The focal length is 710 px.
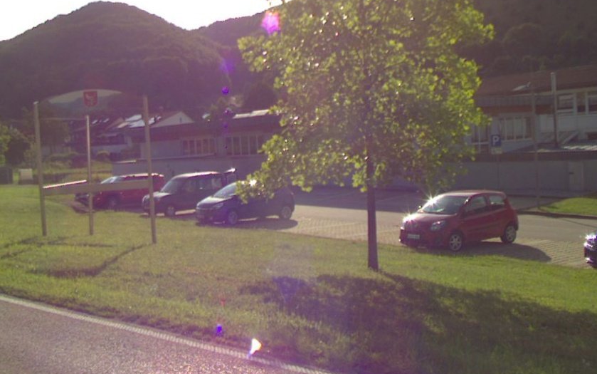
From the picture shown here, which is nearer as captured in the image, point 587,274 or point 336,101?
point 336,101

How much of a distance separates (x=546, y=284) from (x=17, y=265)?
884 centimetres

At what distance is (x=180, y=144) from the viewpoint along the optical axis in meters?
57.5

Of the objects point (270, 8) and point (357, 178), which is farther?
point (357, 178)

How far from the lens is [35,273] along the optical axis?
1084cm

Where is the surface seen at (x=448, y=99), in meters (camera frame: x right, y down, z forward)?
(2.54, -1.46, 12.48)

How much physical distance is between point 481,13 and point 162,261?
264 inches

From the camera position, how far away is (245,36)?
40.4 ft

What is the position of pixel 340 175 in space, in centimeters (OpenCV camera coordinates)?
(74, -21, 1315)

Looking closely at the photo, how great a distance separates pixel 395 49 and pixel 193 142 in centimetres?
4575

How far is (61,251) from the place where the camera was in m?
13.0

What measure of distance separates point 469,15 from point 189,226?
16547mm

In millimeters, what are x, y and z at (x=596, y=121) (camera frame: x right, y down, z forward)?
(19980, -4377, 50573)

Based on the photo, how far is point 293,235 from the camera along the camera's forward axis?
23183 millimetres

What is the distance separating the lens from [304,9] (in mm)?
11120

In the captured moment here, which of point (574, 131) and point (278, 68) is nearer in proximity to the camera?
point (278, 68)

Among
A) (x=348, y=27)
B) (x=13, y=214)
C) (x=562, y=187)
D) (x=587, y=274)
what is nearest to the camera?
(x=348, y=27)

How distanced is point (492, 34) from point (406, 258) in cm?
559

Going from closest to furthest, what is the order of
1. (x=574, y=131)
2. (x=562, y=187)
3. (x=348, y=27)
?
(x=348, y=27) < (x=562, y=187) < (x=574, y=131)

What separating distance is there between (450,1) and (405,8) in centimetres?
216

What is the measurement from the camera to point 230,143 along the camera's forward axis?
52.3 m

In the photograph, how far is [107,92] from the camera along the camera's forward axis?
649 inches

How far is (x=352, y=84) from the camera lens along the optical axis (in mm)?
11193
